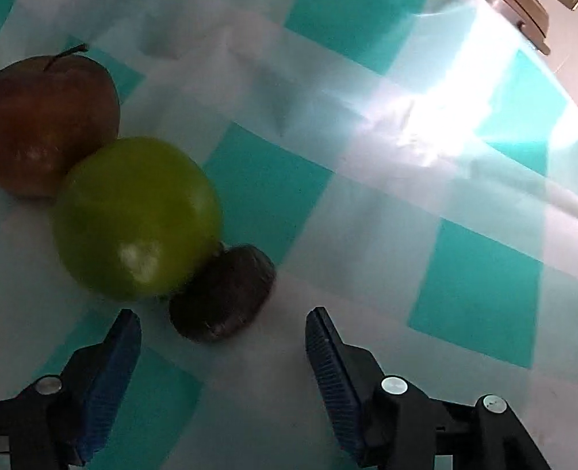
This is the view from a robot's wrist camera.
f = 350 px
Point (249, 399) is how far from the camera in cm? 11 cm or so.
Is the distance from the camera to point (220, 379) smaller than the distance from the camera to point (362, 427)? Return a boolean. False
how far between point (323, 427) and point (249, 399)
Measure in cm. Best guess: 3 cm.
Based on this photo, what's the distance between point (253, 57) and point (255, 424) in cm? Straight line: 16 cm.
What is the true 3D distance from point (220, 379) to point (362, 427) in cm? About 6 cm.
